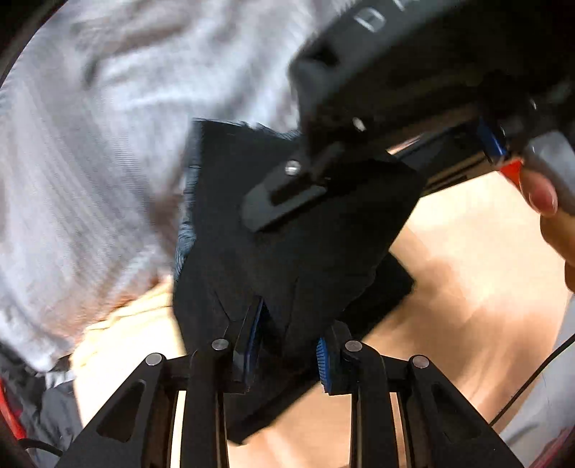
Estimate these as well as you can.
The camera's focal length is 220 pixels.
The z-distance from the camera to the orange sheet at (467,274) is 20.5 centimetres.
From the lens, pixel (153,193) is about 24.8 centimetres away.
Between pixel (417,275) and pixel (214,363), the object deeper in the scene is pixel (417,275).
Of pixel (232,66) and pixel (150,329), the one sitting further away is pixel (150,329).
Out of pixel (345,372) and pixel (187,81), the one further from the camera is pixel (187,81).
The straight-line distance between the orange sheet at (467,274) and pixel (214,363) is 28.0 centimetres.
